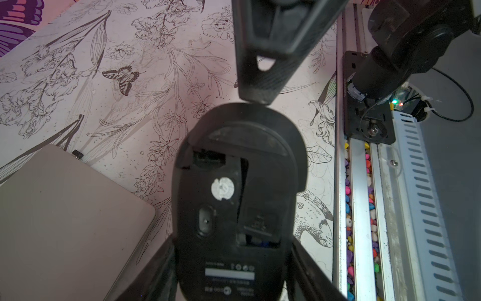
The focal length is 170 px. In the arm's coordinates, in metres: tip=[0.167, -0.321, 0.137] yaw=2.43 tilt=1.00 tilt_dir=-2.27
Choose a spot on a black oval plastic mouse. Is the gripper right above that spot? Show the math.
Black oval plastic mouse: at (237, 198)
Spot straight below the gripper: (233, 243)
Offset right in the picture: about 0.002 m
Offset up in the picture: about 0.014 m
Picture right, in the arm's axes = (cos(yaw), sin(yaw)) = (cos(2.43), sin(2.43)) = (-0.757, 0.653)
Picture up, in the arm's axes = (-sin(yaw), cos(yaw)) = (-0.653, -0.757)
Move = offset right * picture right + offset up * picture up = 0.002 * (-0.757, 0.653) + 0.014 * (-0.653, -0.757) = (-0.011, -0.009) m
New position = tip + move = (0.167, -0.321) + (-0.011, -0.009) = (0.156, -0.330) m
Length of the move = sqrt((-0.011)^2 + (-0.009)^2) = 0.014 m
Lined up (within 0.02 m)? 0.014 < 0.02, so yes
